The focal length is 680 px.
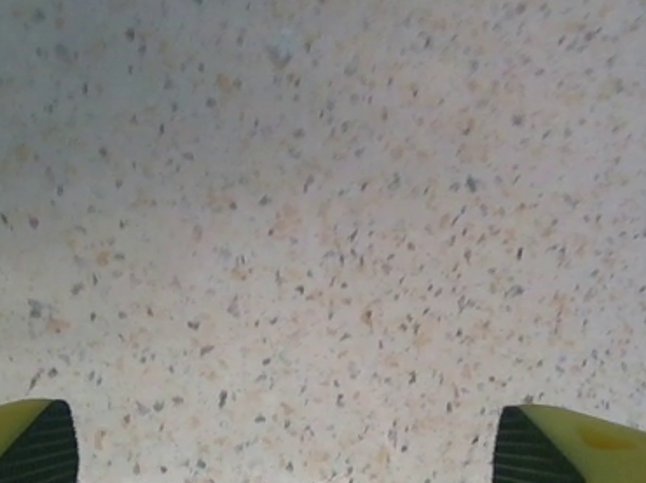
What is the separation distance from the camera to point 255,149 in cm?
18.0

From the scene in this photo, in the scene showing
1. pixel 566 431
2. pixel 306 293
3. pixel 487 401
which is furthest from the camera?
pixel 487 401

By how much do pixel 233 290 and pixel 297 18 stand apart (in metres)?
0.075

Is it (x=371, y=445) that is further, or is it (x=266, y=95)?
(x=371, y=445)

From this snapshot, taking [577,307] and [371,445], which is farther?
[577,307]

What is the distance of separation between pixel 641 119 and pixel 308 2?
12.9cm

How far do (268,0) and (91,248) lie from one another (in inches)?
3.12

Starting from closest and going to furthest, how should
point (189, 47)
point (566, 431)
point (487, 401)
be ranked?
point (566, 431) < point (189, 47) < point (487, 401)

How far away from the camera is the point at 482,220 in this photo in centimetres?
21.4

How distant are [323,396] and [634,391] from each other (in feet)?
0.400

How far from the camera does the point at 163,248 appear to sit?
0.172m

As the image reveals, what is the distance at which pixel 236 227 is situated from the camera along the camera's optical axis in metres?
0.180

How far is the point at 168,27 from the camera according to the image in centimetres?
16.6

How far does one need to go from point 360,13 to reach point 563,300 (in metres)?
0.116

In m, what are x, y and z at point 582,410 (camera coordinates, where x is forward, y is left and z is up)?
(0.240, -0.087, -0.057)

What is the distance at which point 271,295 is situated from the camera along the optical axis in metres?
0.186

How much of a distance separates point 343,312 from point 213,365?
40mm

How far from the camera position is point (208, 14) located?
0.557 ft

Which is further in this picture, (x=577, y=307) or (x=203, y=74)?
(x=577, y=307)

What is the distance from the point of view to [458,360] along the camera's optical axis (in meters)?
0.216

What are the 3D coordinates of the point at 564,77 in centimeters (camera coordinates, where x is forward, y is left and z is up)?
(22.2, -7.8, 5.3)

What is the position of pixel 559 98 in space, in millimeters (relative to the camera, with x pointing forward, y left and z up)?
(222, -76, 47)

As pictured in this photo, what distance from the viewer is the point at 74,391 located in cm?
16.6
